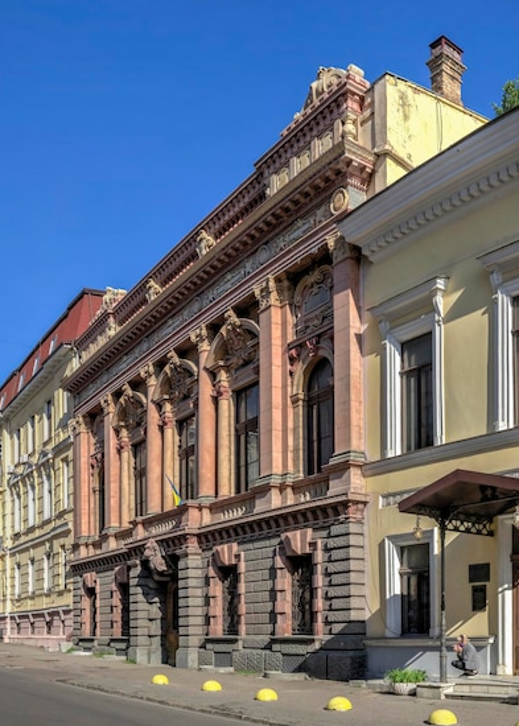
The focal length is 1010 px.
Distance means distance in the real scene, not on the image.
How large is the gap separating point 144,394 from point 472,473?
21262 mm

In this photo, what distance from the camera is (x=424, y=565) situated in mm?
21592

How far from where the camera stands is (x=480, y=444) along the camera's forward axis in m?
19.9

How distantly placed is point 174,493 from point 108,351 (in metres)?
8.69

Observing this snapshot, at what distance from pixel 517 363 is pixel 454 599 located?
191 inches

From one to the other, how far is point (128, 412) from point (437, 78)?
17507mm

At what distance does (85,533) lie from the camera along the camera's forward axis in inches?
1660

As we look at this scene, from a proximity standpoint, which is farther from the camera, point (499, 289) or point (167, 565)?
point (167, 565)

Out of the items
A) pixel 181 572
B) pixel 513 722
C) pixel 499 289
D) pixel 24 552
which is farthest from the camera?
pixel 24 552

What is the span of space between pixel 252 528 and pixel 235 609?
296 centimetres

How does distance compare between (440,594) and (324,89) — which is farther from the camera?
(324,89)

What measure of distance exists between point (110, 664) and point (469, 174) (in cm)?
2077

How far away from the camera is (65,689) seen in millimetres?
23183

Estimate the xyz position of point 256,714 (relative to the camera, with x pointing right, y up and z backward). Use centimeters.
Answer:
(-4, -573, -1643)

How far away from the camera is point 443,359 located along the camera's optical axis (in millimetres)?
21250

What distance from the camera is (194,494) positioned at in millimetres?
32408

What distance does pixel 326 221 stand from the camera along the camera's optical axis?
24.8 metres

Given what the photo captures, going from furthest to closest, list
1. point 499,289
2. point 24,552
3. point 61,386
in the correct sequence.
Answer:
point 24,552
point 61,386
point 499,289

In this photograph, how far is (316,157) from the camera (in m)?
25.7

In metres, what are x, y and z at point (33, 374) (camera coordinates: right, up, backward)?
(-11.98, -0.60, -53.41)

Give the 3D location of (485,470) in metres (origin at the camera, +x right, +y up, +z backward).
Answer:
(4.40, -2.10, -19.70)

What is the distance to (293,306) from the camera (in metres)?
26.9

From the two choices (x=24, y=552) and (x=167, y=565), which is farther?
(x=24, y=552)
